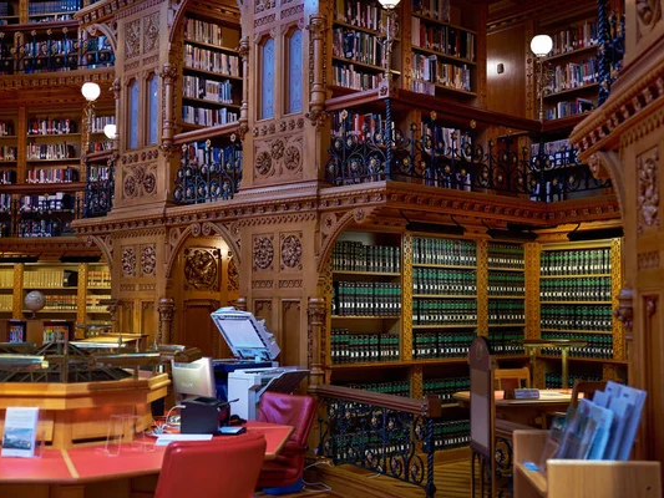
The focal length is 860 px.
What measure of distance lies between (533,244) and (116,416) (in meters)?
6.26

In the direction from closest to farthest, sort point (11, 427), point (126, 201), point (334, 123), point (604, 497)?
point (604, 497)
point (11, 427)
point (334, 123)
point (126, 201)

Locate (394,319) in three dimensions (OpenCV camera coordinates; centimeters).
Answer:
(61, 69, 851)

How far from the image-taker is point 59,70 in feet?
43.0

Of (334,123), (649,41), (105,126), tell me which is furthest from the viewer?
(105,126)

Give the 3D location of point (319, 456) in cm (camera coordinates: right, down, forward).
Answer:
(-11, 180, 748)

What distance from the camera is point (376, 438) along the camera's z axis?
25.8 ft

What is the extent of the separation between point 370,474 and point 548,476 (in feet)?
13.9

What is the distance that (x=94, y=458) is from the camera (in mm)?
4146

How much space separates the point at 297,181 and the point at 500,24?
146 inches

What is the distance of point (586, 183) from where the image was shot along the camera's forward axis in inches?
317

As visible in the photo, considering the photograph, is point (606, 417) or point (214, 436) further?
point (214, 436)

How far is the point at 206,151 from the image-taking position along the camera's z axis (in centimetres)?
931

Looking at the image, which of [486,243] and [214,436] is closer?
[214,436]

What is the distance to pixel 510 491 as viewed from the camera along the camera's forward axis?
6.11 metres

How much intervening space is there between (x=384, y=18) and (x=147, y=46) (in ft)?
10.5

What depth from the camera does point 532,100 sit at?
9661 mm

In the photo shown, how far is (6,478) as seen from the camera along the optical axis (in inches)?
144

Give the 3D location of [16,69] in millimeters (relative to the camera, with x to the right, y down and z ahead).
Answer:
(-4845, -2767, 13199)

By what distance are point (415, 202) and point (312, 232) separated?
1.10 m

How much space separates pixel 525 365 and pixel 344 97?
3.93 m

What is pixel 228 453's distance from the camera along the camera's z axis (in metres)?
3.66
